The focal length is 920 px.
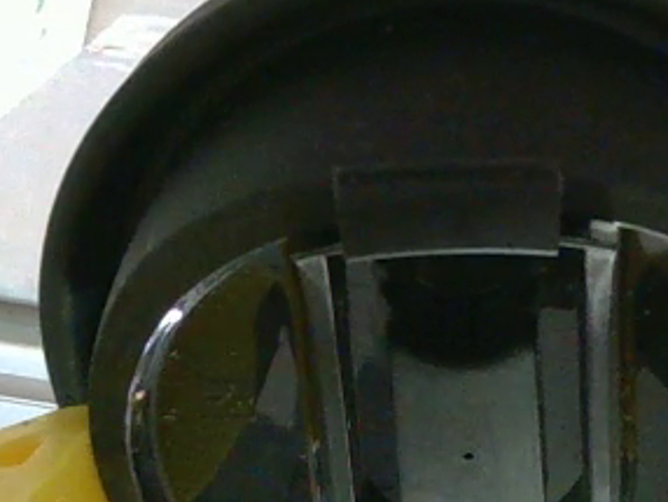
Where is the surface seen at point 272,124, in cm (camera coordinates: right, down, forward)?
(-0.5, -1.1, 8.1)

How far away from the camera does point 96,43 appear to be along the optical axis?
0.209m

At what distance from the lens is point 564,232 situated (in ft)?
0.239

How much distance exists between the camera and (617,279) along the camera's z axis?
0.245 feet

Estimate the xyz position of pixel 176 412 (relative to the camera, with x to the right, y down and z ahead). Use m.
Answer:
(-0.014, 0.014, 0.088)

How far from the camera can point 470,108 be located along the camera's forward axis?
7.5 cm

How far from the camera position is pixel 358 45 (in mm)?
84

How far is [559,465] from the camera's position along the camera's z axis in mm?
86

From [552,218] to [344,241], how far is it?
1.6 centimetres

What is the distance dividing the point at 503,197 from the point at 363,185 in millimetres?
11

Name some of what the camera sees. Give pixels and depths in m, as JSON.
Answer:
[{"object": "takeout coffee", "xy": [468, 342], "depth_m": 0.080}]

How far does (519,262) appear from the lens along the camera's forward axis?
0.075 meters

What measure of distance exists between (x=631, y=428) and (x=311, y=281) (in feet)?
0.106

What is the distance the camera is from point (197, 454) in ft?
0.296
